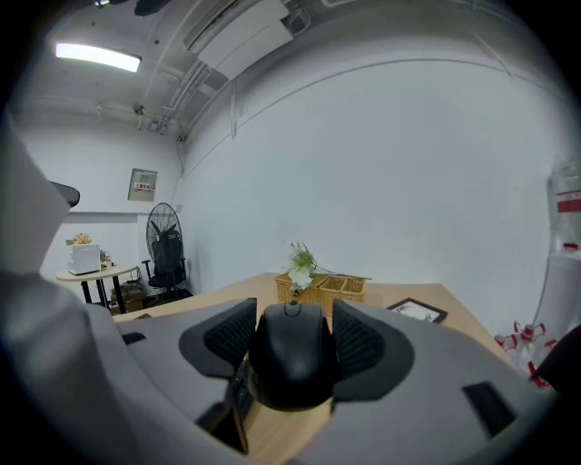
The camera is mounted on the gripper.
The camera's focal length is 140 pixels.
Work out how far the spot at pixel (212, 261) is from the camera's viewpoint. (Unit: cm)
~136.4 cm.
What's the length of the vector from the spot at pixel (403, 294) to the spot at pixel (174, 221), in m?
~1.830 m.
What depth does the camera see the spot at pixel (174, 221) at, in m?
~1.154 m.
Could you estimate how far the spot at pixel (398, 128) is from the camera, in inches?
~19.2 in.
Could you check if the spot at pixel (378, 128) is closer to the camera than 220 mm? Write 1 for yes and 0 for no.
0
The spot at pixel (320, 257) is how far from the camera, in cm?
~73.0 cm.
